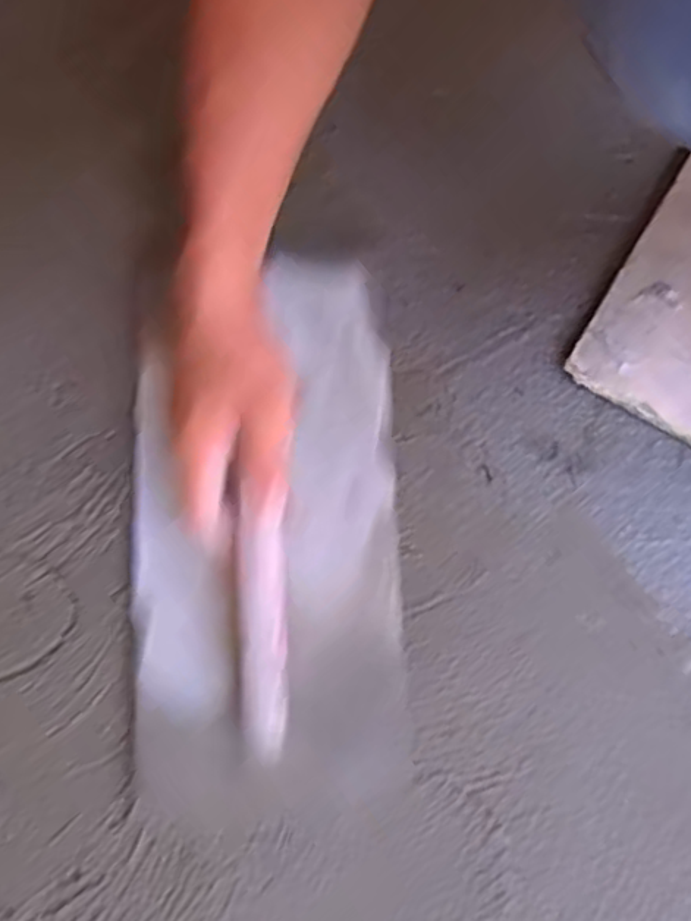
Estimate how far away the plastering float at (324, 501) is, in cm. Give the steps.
Opposite edges: (275, 254), (286, 807)
True span ≈ 32.1 cm
Apparent span = √((286 - 275)² + (807 - 254)²) = 553 px
Focal length ≈ 850 px
Depth = focal length · true span / apparent span = 850 · 32.1 / 553 = 49.3 cm
